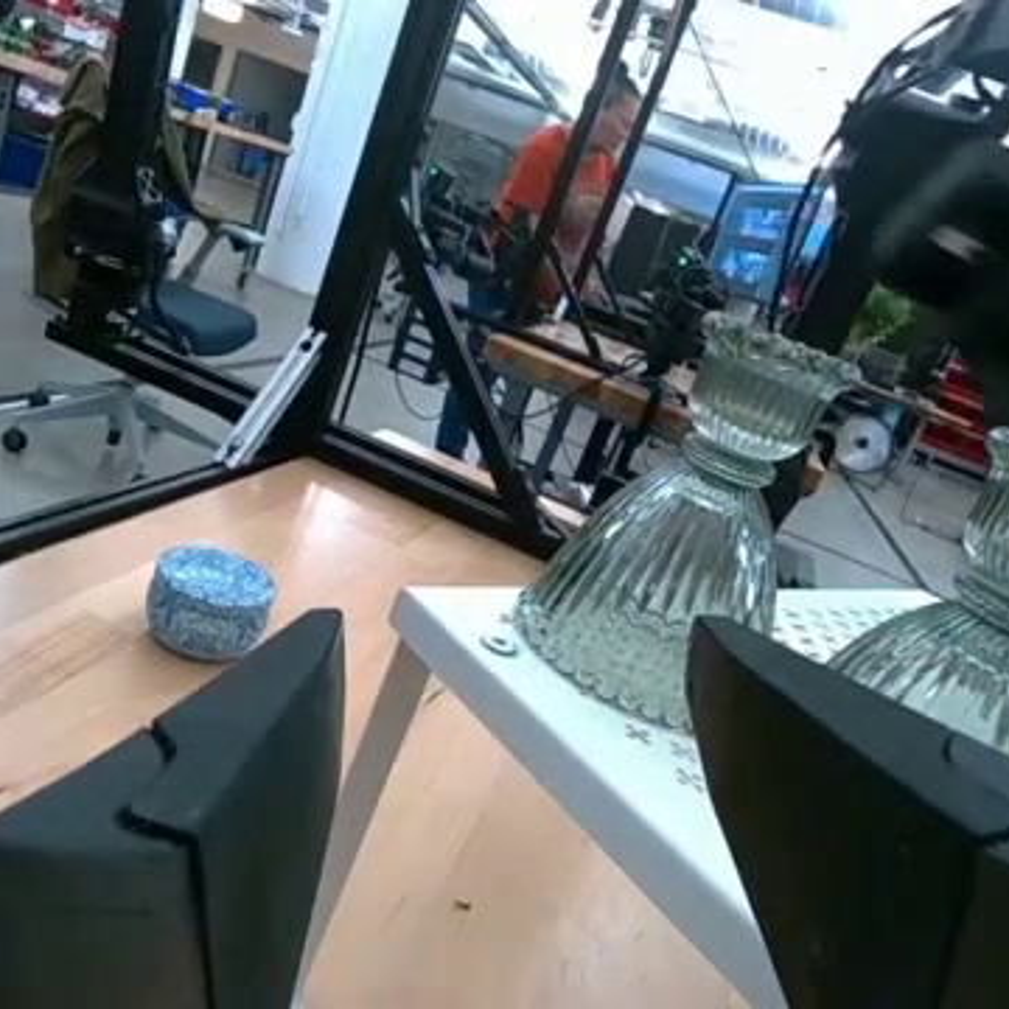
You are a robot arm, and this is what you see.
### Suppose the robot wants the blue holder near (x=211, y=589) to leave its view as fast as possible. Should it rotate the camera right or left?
right

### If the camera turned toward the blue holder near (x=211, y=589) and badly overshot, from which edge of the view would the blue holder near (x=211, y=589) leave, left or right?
right

